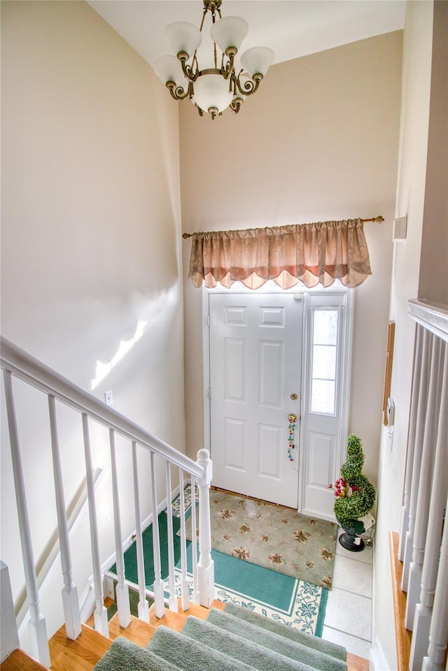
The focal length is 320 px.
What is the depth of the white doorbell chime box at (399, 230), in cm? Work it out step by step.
Endpoints: (400, 217), (399, 242)
Physical size ≈ 13.0 cm
Size in the image = sqrt((400 - 399)^2 + (242 - 217)^2) = 25 px
Depth = focal length * physical size / size in the image = 320 * 13.0 / 25 = 166.4 cm
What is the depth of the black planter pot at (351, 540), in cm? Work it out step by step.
Endpoints: (338, 541), (363, 541)
Physical size ≈ 20.2 cm
Size in the image = 363 - 338 = 25 px
Depth = focal length * physical size / size in the image = 320 * 20.2 / 25 = 258.6 cm
